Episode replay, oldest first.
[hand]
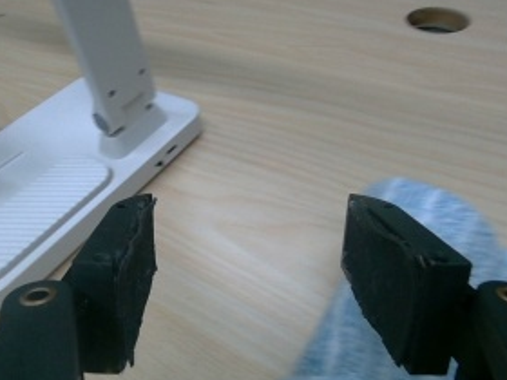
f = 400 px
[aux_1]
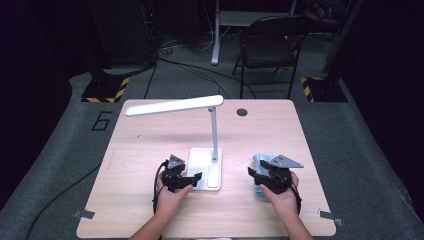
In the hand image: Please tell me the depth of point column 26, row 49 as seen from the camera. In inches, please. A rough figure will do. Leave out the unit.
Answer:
14
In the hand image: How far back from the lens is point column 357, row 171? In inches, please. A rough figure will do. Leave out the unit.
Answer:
9
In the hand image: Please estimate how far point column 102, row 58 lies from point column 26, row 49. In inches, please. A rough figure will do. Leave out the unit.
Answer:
10
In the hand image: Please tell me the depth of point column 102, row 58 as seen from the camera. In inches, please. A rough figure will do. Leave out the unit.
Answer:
7
